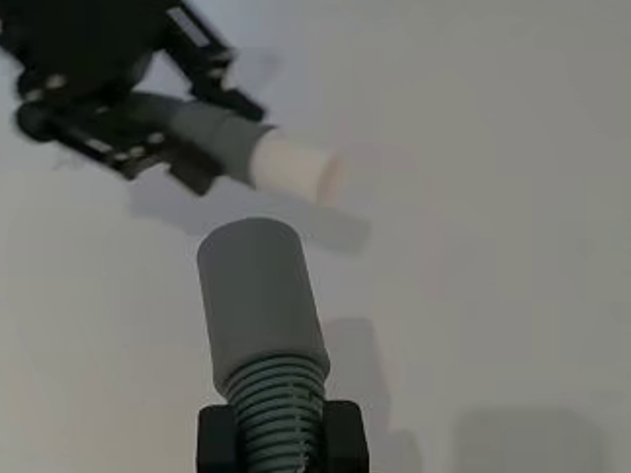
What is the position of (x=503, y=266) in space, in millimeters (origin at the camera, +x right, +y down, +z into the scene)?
(84, 14, 357)

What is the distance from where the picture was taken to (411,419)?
31.0 centimetres

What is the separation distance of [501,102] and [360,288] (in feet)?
0.48

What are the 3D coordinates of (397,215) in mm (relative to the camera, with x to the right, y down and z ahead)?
(40, -10, 384)

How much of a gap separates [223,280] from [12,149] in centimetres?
32.9

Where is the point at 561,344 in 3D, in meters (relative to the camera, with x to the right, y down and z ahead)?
(0.102, 0.046, 0.327)

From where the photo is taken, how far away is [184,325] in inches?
14.02

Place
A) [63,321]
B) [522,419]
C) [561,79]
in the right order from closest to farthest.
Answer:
[522,419], [63,321], [561,79]

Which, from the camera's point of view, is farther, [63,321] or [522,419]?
[63,321]

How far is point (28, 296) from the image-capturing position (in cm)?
38.1

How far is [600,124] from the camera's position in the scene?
0.41m

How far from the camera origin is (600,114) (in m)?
0.42

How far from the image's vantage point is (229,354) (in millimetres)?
167

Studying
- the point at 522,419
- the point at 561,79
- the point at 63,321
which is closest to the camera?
the point at 522,419

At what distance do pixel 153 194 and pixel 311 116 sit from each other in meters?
0.10

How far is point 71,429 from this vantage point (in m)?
0.33

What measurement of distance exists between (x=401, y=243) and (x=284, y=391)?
217 mm

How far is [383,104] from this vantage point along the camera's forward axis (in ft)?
1.44

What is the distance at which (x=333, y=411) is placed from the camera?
16.2 cm

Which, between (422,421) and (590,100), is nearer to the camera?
(422,421)

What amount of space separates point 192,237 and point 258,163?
5.18 inches

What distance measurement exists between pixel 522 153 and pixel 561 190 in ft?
0.10
